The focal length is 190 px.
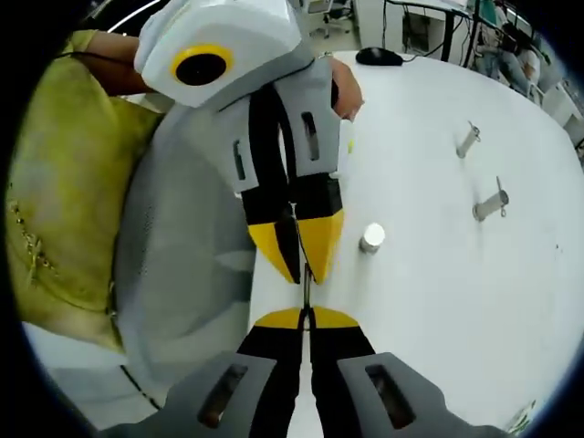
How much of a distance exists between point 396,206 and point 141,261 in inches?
12.20

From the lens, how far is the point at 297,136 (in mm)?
91

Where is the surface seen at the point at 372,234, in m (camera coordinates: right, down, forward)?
(0.063, 0.010, 0.161)

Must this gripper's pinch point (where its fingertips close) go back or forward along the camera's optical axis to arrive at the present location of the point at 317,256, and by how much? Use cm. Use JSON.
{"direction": "back", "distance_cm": 1.9}

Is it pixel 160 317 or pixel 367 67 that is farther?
pixel 367 67

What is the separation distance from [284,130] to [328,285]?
179 millimetres

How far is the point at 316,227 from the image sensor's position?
101 mm

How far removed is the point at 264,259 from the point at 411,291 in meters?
0.189

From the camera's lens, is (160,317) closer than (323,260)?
No

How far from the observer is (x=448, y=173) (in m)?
0.210

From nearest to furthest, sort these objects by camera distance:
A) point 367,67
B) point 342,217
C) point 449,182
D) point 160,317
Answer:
1. point 342,217
2. point 160,317
3. point 449,182
4. point 367,67

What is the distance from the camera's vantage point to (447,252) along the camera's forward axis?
18.8 centimetres

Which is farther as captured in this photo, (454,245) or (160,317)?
(454,245)

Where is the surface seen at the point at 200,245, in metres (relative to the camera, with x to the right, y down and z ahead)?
(-0.126, 0.027, 0.220)

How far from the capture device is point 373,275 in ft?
0.684

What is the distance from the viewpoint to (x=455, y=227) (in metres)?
0.192

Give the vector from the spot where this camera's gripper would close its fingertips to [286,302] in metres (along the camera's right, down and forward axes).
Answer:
(-0.021, 0.037, 0.101)

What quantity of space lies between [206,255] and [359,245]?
0.625ft

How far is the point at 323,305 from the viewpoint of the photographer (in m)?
0.214

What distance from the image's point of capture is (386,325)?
0.188 m

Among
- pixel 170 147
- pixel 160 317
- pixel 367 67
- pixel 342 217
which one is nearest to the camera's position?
pixel 342 217

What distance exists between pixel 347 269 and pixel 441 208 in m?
0.148

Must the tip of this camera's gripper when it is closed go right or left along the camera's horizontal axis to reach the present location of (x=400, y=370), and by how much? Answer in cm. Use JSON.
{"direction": "right", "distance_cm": 2.9}

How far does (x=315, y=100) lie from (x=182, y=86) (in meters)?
0.066

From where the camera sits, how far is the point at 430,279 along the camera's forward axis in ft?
0.614

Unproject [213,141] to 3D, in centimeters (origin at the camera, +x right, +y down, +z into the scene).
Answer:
(-11.8, -11.1, 23.0)

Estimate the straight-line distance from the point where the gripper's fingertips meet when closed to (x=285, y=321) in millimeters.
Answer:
43
